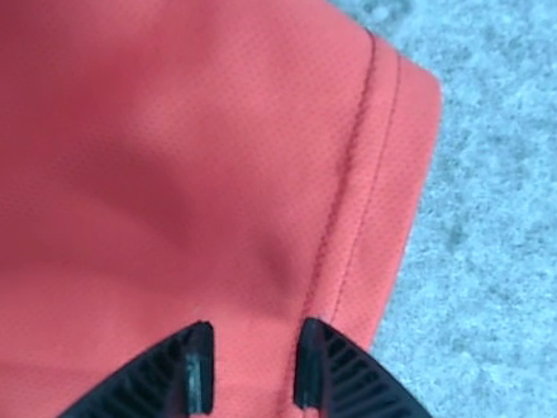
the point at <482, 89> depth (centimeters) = 15.2
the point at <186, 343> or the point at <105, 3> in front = point at <186, 343>
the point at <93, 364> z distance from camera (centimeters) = 14.8
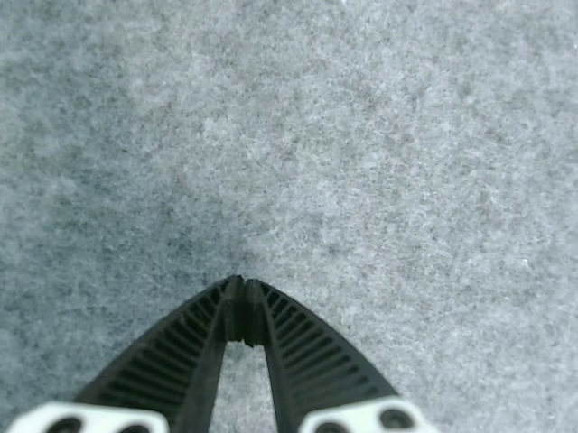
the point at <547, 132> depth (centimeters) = 15.2
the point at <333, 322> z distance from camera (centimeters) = 13.8
